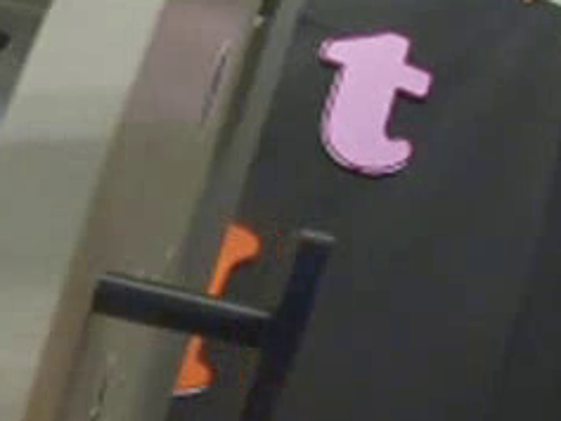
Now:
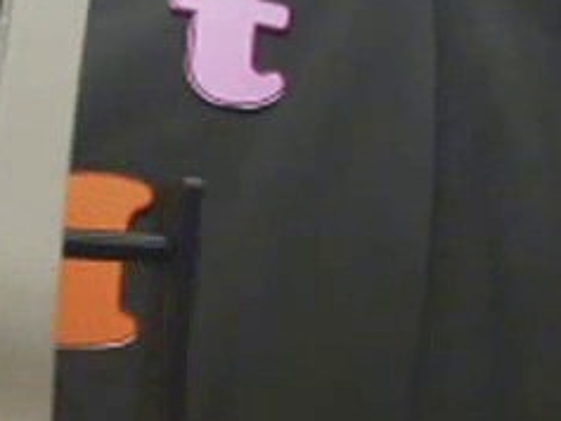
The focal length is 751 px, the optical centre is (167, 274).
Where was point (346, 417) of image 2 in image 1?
out of view
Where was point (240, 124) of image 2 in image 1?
[361, 188]
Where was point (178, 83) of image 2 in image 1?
[312, 138]
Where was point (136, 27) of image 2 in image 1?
[278, 70]
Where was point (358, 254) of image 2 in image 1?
[449, 335]
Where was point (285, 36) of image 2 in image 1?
[421, 104]
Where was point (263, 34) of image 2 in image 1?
[402, 99]
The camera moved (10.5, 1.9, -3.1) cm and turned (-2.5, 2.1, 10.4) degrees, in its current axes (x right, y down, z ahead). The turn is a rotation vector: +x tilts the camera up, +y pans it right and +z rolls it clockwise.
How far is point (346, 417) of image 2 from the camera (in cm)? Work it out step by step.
In image 1: out of view, so can't triangulate
Depth ~ 117.3 cm
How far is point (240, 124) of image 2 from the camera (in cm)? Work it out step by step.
In image 1: (361, 188)
Lens distortion: too large to triangulate
Depth ~ 113.0 cm
